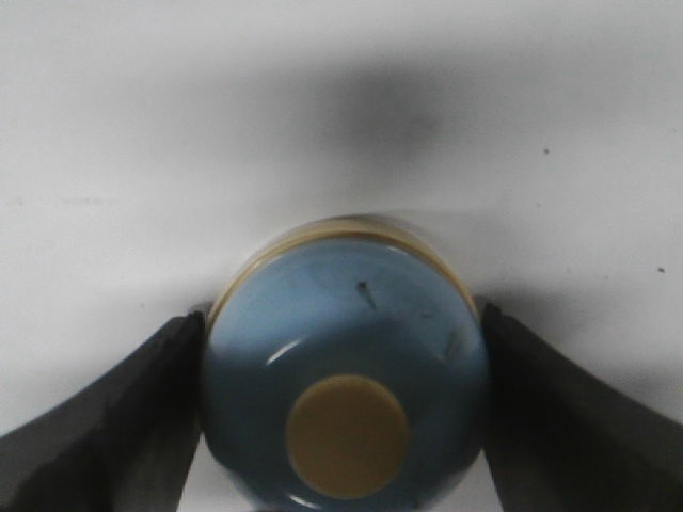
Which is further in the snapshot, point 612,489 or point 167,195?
point 167,195

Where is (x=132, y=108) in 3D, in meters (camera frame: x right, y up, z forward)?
(-0.051, 0.030, 0.127)

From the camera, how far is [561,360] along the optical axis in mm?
93

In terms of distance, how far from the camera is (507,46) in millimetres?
126

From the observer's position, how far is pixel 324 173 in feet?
0.42

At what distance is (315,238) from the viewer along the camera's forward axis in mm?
104

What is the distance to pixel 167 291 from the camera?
13.2 centimetres

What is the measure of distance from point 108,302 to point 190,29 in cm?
7.0

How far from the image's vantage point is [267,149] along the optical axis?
12.8 cm

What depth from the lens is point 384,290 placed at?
91 mm

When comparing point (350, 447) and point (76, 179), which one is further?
point (76, 179)

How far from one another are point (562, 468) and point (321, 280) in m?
0.05

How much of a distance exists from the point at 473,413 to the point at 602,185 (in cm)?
6.9

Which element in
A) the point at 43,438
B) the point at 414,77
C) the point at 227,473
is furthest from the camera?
the point at 414,77

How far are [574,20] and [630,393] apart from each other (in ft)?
0.31

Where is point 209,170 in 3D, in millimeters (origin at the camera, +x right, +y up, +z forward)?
(-33, 15, 129)

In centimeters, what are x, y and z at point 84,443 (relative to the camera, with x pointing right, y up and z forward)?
(-3.4, -2.8, 7.0)

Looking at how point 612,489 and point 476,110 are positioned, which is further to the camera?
point 476,110

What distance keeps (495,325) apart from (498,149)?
0.147ft

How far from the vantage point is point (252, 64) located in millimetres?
126

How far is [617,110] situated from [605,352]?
0.06 m

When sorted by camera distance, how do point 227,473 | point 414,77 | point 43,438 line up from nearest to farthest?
point 43,438 < point 227,473 < point 414,77

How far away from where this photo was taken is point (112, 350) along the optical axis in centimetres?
13.3
